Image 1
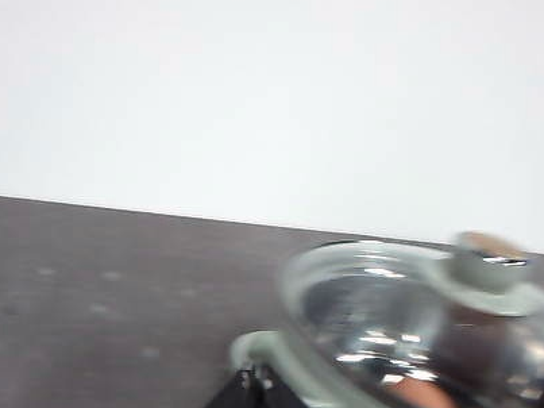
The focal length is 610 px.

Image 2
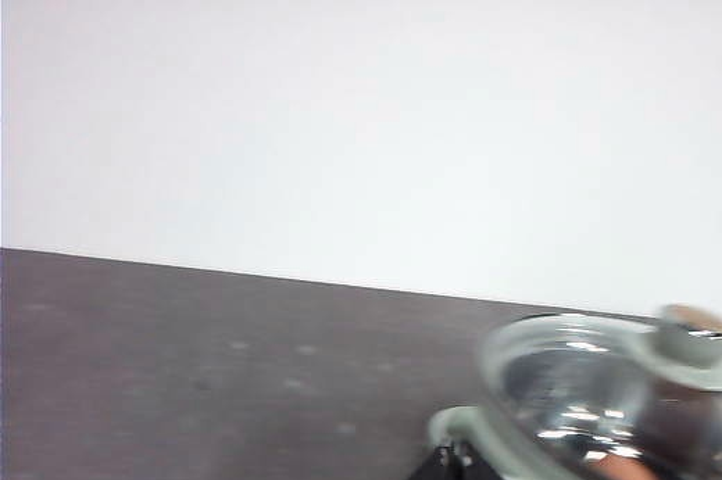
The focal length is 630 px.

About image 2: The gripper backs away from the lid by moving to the left.
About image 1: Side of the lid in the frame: right.
